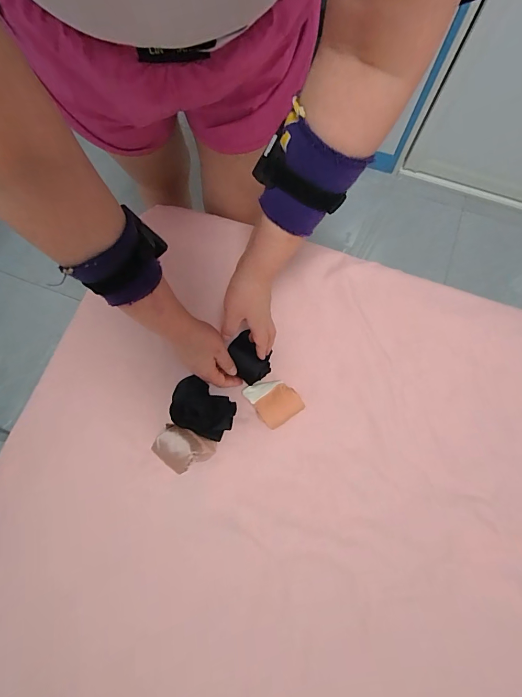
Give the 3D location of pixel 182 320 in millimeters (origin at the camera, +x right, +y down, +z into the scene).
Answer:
(-93, -34, 423)

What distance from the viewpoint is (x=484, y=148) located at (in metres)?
1.153

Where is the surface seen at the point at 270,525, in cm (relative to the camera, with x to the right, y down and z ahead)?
(1.3, 24.9, 52.1)

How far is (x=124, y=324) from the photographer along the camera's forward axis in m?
0.599

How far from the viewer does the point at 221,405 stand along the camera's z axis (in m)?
0.544

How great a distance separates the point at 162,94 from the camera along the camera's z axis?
0.409 m

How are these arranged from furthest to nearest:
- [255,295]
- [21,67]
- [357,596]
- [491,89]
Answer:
[491,89] > [357,596] > [255,295] > [21,67]

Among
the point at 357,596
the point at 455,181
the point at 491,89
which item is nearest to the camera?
the point at 357,596

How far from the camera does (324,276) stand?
0.611 metres

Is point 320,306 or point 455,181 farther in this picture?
point 455,181

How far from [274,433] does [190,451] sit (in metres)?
0.126

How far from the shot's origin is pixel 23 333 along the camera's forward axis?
3.924ft

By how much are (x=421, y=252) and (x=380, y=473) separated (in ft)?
3.269

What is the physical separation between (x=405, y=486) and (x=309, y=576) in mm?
184

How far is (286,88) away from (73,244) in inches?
15.33

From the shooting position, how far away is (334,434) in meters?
0.552

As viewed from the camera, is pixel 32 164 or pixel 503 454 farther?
pixel 503 454

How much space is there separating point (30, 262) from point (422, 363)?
129.6cm

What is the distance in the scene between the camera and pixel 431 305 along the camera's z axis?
0.611 metres

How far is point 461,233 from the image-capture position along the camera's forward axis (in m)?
1.233

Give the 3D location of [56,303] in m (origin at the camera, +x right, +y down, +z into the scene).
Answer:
(-0.709, -0.158, 1.231)

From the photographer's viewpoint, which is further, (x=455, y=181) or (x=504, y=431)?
(x=455, y=181)

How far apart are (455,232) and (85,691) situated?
4.776ft
